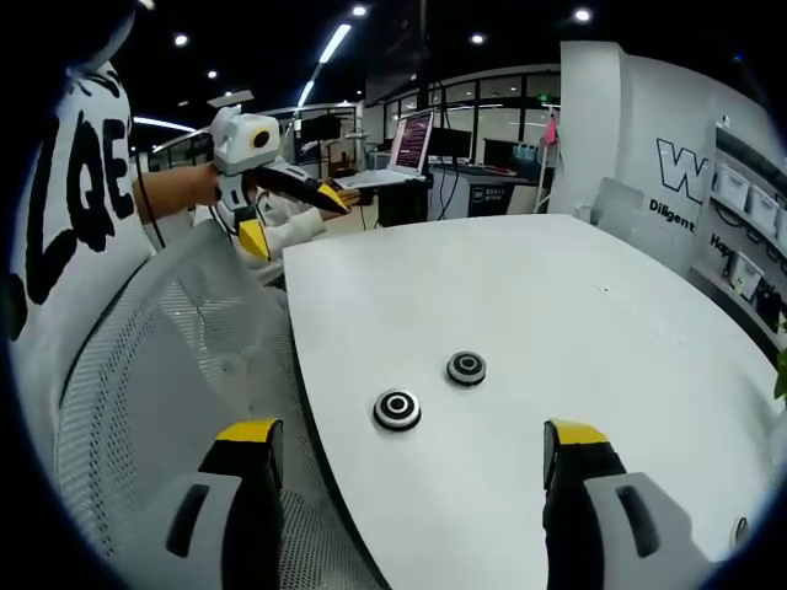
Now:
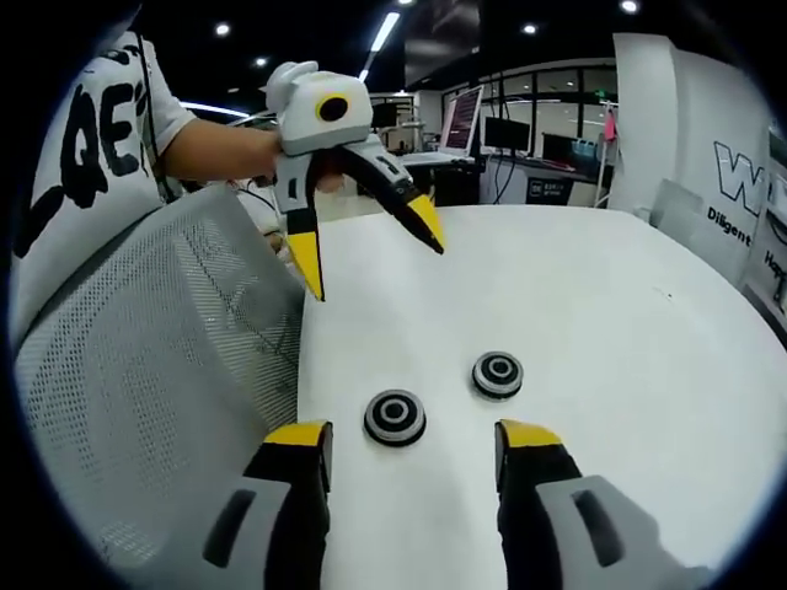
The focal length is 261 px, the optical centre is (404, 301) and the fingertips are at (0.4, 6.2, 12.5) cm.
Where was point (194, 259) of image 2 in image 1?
[201, 297]
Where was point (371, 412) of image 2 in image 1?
[379, 406]
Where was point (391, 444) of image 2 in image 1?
[397, 429]
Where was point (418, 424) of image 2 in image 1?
[416, 412]
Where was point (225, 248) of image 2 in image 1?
[221, 284]
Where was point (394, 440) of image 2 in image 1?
[399, 426]
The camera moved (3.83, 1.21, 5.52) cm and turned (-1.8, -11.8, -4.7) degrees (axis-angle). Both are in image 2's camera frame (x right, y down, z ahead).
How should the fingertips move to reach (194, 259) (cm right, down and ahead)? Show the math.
Same point in image 1: (201, 297)
Lens distortion: too large to triangulate
Depth by eye ≈ 17.6 cm
Right of the camera ≈ -18.9 cm
Down from the camera ≈ -3.8 cm
Offset = (right, down, depth) − fingertips = (-18.9, -3.8, 17.6) − (0.4, 6.2, 12.5) = (-19.3, -10.0, 5.1) cm
Would the fingertips close on that exact spot? no
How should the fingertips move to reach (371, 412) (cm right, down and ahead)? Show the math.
Same point in image 1: (379, 406)
Lens distortion: small
Corrected for the turn = (379, 406) rotated by (1.8, 11.8, 4.7) degrees = (425, 396)
Parallax in x = 425 − 371 = 54 px
Pixels from centre = 425 − 404 = 21 px
Depth = (focal length × move right − pixels from centre × move ahead) / parallax = (261 × 3.83 − 21 × 5.52) / 54 = (999.63 − 115.92) / 54 = 883.71 / 54 = 16.4 cm
Right of the camera ≈ -2.2 cm
Down from the camera ≈ 7.5 cm
Offset = (right, down, depth) − fingertips = (-2.2, 7.5, 16.4) − (0.4, 6.2, 12.5) = (-2.6, 1.3, 3.9) cm
Would the fingertips close on that exact spot? no
